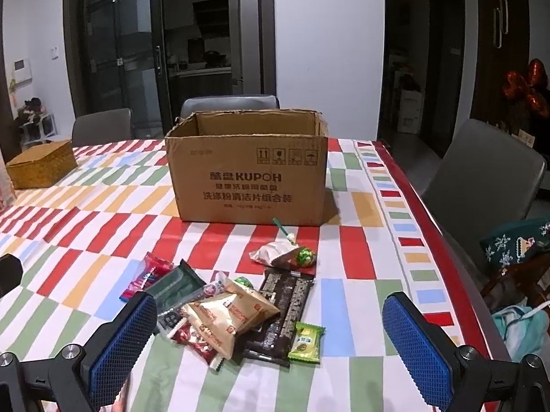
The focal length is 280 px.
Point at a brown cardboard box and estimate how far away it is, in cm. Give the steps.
Pixel: (244, 167)
Opposite edges: (168, 164), (325, 168)
Apparent size = √((325 − 168)² + (168 − 164)²) = 157 px
Real size ≈ 22.8 cm
Distance from the camera = focal length × real size ÷ apparent size = 280 × 22.8 ÷ 157 = 40.7 cm
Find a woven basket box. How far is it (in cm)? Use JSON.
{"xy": [39, 167], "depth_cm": 57.4}
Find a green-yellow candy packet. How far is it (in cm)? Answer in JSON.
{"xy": [306, 345], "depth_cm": 24.8}
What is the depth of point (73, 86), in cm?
153.3
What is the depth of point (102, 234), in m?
0.42
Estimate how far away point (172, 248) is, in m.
0.40
